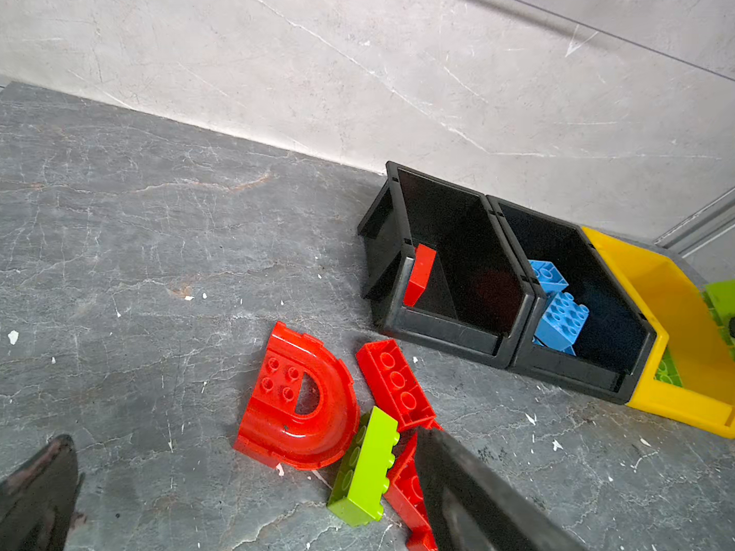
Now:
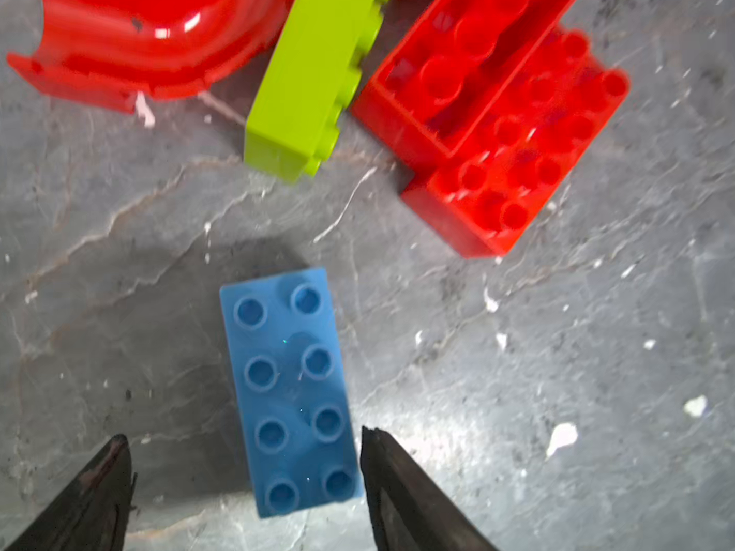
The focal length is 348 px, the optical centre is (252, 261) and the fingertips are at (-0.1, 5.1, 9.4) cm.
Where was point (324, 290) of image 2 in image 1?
out of view
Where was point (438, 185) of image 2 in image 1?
[427, 543]
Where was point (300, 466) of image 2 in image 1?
out of view
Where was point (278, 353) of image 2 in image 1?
out of view
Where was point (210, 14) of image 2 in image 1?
[316, 433]
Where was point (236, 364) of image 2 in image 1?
out of view
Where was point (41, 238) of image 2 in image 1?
[219, 535]
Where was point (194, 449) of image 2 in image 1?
out of view
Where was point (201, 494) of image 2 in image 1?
out of view
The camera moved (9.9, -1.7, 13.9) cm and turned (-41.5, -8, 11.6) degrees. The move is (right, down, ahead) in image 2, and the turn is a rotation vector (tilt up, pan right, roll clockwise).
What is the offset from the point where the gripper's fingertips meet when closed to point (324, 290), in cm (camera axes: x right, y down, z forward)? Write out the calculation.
Same point in image 1: out of view, so can't triangulate
Estimated depth ≈ 9.7 cm
Right of the camera = (x - centre x) · depth / focal length = (324 - 252) · 9.7 / 348 = 2.0 cm
Down from the camera = (y - centre y) · depth / focal length = (290 - 261) · 9.7 / 348 = 0.8 cm
From the fingertips = (right, down, depth) - fingertips = (2.0, 0.8, 9.7) - (-0.1, 5.1, 9.4) = (2.1, -4.3, 0.3) cm
Between the fingers? no
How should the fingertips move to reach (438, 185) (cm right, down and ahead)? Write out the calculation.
Same point in image 1: (427, 543)
Lens distortion: small, but non-square pixels can throw off triangulation
Estimated depth ≈ 10.5 cm
Right of the camera ≈ 5.6 cm
Down from the camera ≈ -2.1 cm
From the fingertips = (right, down, depth) - fingertips = (5.6, -2.1, 10.5) - (-0.1, 5.1, 9.4) = (5.7, -7.2, 1.1) cm
Between the fingers? no
